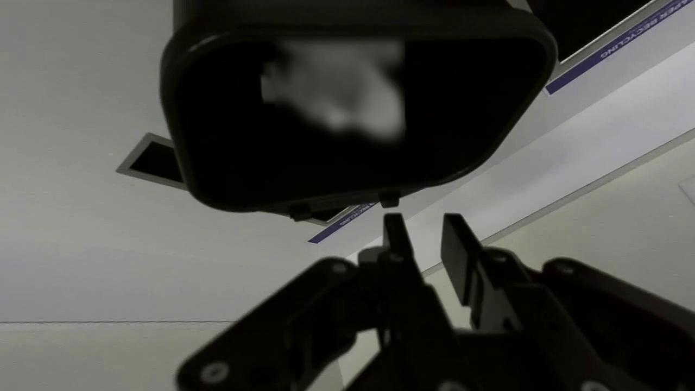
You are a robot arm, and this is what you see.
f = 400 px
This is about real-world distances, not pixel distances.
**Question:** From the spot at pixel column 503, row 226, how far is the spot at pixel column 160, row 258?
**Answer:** 526 mm

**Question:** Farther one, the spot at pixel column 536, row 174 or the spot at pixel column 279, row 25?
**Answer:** the spot at pixel column 536, row 174

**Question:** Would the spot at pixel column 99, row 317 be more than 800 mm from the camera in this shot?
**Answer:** nope

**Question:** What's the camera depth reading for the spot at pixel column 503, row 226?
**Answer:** 631 mm

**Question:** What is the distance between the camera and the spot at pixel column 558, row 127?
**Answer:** 600 mm

